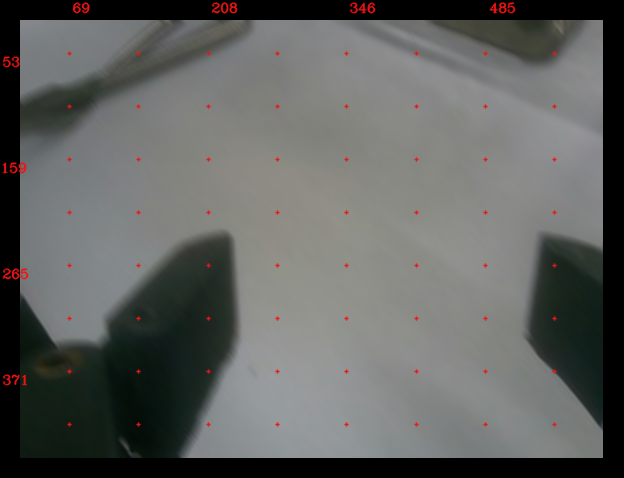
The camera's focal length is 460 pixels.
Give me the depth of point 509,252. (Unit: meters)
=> Depth: 0.190 metres.
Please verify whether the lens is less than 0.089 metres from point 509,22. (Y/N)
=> N.
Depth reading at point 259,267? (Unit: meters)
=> Depth: 0.220 metres.
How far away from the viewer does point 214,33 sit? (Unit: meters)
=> It's 0.302 metres away.
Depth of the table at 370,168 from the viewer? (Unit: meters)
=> I'd say 0.228 metres.
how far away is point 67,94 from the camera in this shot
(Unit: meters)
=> Close to 0.308 metres.
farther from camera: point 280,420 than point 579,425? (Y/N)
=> Y.
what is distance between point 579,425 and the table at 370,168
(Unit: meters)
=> About 0.140 metres.
